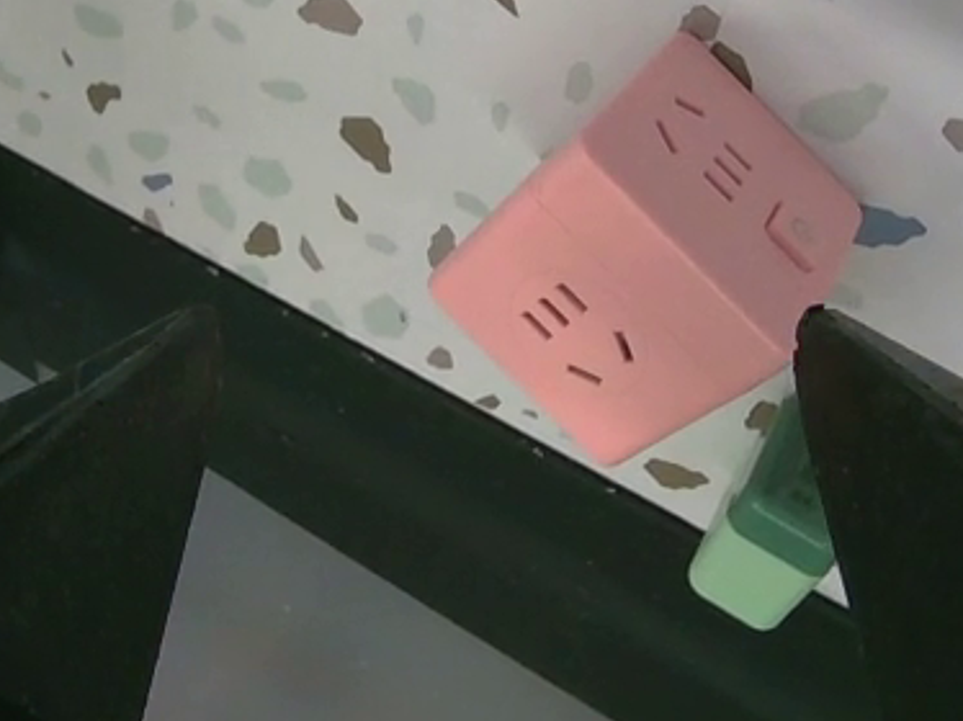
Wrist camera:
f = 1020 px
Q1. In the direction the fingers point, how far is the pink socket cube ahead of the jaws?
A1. approx. 1.2 inches

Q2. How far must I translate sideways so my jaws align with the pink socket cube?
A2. 1.0 inches to the right

